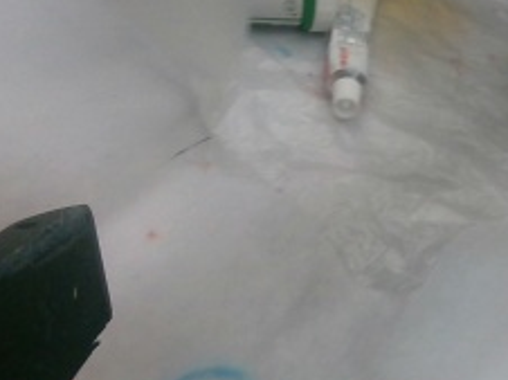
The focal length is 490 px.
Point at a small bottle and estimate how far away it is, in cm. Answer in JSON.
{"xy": [286, 12], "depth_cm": 27.1}
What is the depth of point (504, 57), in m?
0.310
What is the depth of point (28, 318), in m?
0.067
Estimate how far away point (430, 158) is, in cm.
25.1
